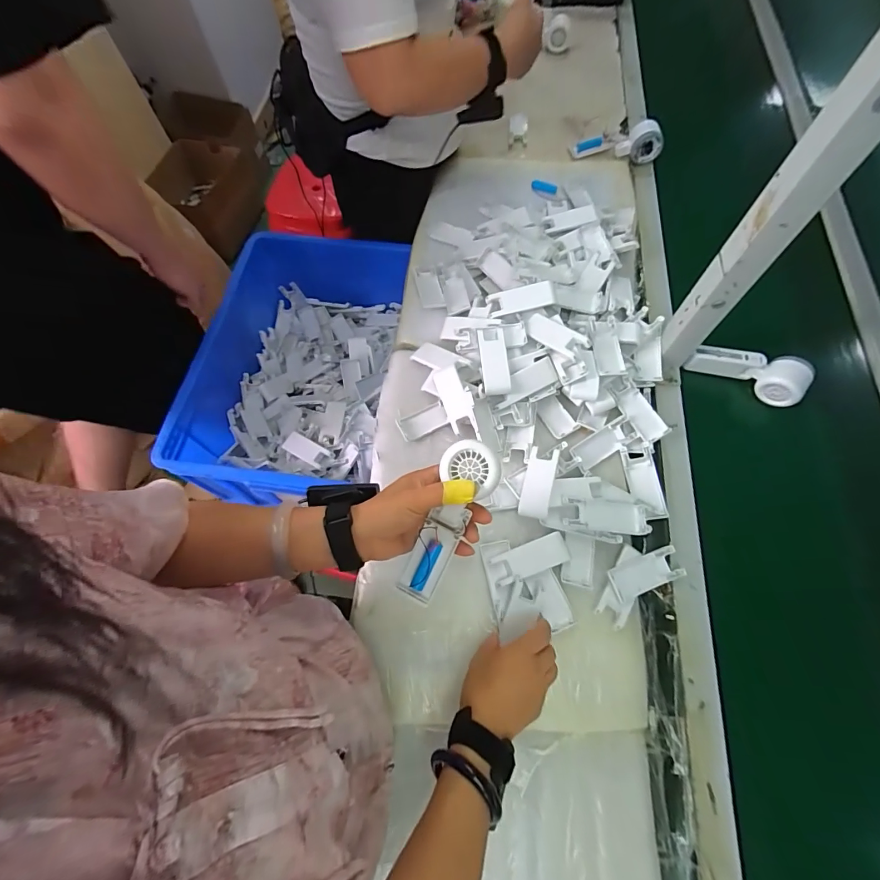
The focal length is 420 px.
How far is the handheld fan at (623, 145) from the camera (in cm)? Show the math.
Opposite edges: (572, 159), (661, 130)
True size ≈ 18.8 cm
Size in the image = √((661 - 572)² + (159 - 130)²) = 94 px
Depth = focal length × true size / size in the image = 420 × 18.8 / 94 = 84.0 cm
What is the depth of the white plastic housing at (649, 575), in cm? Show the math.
Opposite edges: (616, 596), (682, 572)
True size ≈ 8.8 cm
Size in the image = √((682 - 616)² + (596 - 572)²) = 70 px
Depth = focal length × true size / size in the image = 420 × 8.8 / 70 = 52.8 cm
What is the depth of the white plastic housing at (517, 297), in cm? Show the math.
Opposite edges: (490, 306), (554, 292)
True size ≈ 9.8 cm
Size in the image = √((554 - 490)² + (306 - 292)²) = 66 px
Depth = focal length × true size / size in the image = 420 × 9.8 / 66 = 62.4 cm
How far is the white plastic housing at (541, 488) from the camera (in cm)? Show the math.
Opposite edges: (555, 449), (540, 520)
True size ≈ 9.8 cm
Size in the image = √((555 - 540)² + (520 - 449)²) = 73 px
Depth = focal length × true size / size in the image = 420 × 9.8 / 73 = 56.4 cm
